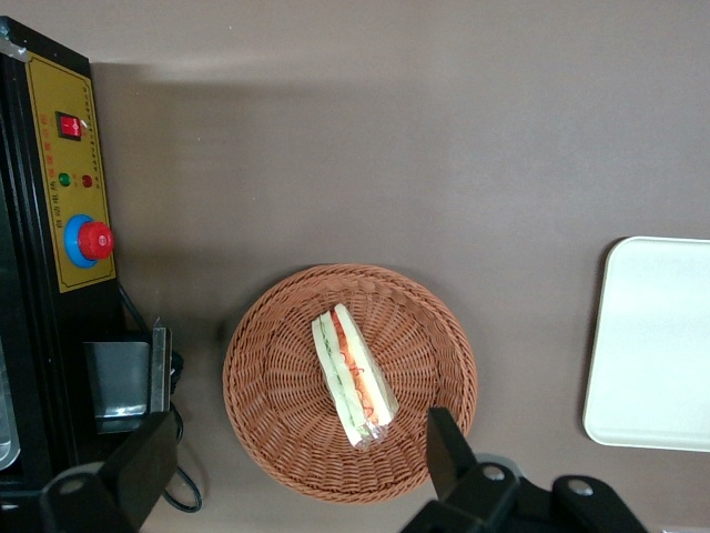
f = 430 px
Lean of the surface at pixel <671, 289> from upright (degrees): 90 degrees
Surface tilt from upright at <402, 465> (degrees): 40 degrees
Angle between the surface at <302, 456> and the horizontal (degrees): 48 degrees
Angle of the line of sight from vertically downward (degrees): 9 degrees
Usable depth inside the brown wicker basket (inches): 2 inches
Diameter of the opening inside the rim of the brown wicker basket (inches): 11 inches
